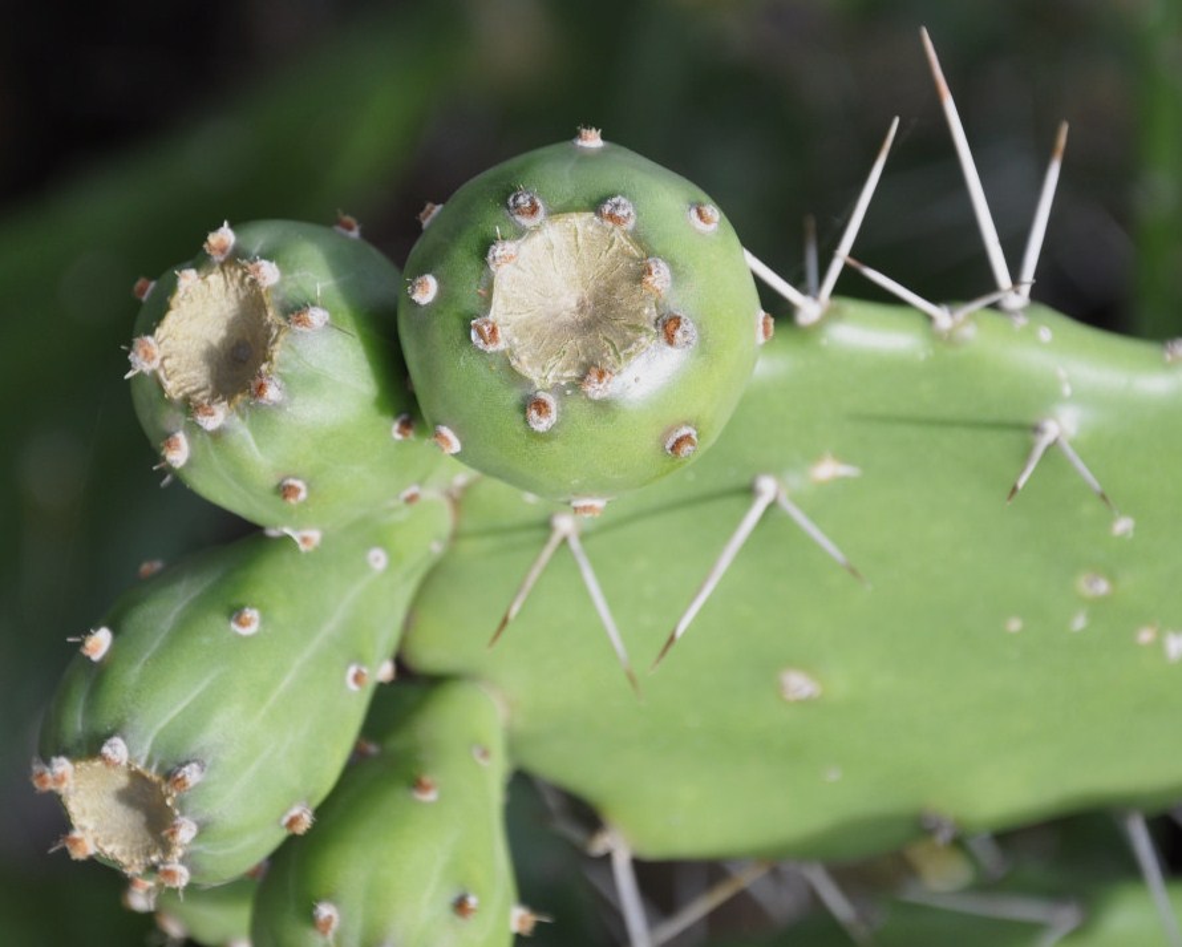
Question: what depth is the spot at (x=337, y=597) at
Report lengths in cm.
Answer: It's roughly 25.2 cm from the lens.

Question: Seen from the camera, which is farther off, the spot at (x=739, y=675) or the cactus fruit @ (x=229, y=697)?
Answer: the spot at (x=739, y=675)

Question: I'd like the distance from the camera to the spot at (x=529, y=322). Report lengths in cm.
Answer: It's 21.5 cm away.

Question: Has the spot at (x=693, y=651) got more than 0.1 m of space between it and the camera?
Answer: Yes

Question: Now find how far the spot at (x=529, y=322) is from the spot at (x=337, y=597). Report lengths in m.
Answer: Straight line: 0.053 m.

